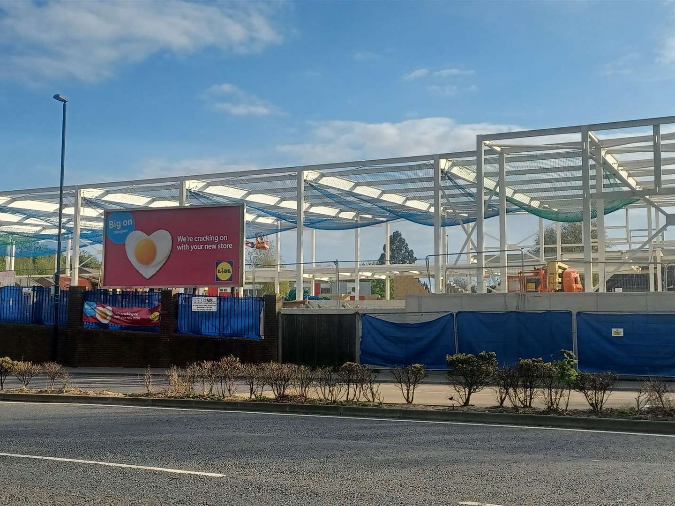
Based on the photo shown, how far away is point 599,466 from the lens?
8350 millimetres

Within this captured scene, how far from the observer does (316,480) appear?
7.49m

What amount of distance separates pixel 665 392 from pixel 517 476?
7.00 metres

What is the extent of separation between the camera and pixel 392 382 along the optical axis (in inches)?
756

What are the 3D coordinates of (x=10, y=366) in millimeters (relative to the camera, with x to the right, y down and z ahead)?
(-7796, 2708, 16781)

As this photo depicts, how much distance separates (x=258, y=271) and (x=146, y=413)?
91.7 ft

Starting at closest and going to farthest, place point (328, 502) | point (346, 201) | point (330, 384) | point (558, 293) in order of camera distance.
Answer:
point (328, 502) → point (330, 384) → point (558, 293) → point (346, 201)

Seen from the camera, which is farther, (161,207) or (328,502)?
(161,207)

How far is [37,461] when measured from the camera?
828 cm

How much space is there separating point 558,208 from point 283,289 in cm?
3373

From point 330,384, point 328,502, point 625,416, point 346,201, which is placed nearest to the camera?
point 328,502

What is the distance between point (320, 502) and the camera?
6583mm

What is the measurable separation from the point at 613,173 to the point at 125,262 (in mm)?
17673

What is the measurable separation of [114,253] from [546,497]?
22.9 metres

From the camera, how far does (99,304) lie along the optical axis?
25.1m

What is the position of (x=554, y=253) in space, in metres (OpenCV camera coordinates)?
(14.08, 0.05, 47.53)

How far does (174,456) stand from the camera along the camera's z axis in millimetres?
8691

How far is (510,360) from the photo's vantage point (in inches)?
797

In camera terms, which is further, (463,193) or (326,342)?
(463,193)

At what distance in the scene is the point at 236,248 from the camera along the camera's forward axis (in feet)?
84.0

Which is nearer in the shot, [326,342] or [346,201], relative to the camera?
[326,342]

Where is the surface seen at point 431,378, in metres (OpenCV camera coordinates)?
(2.63, 3.51, 20.30)

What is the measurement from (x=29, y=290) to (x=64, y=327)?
2.26 metres
